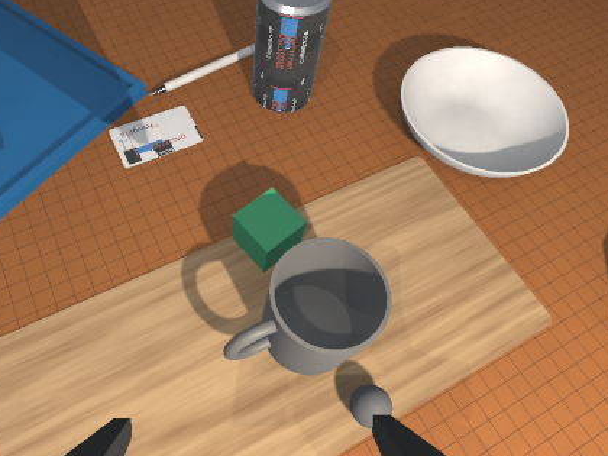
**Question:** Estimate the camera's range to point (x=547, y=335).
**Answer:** 38.3 cm.

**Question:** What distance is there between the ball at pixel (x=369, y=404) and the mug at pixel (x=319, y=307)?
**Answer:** 8.9 cm.

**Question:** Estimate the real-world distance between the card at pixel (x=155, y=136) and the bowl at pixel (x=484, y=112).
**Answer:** 36.3 cm.

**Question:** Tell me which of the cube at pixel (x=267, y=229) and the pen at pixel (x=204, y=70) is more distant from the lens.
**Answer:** The pen.

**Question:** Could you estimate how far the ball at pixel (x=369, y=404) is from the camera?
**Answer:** 29.9 cm.

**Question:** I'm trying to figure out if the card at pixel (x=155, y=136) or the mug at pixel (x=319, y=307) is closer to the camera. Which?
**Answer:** The mug.

